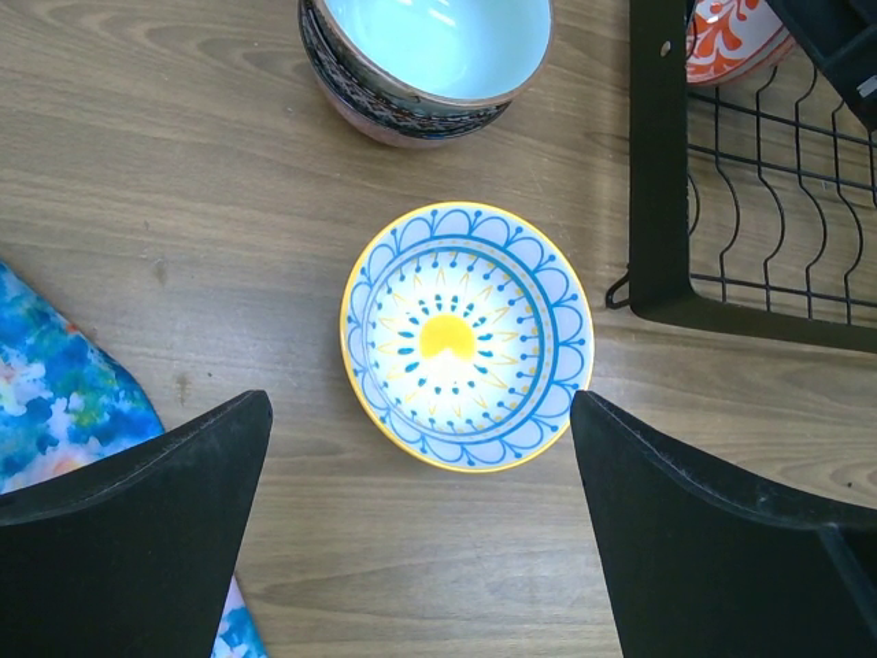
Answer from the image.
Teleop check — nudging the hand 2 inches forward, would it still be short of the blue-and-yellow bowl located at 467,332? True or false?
True.
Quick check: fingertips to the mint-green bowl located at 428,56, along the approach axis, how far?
7.7 inches.
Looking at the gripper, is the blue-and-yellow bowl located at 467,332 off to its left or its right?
Right.
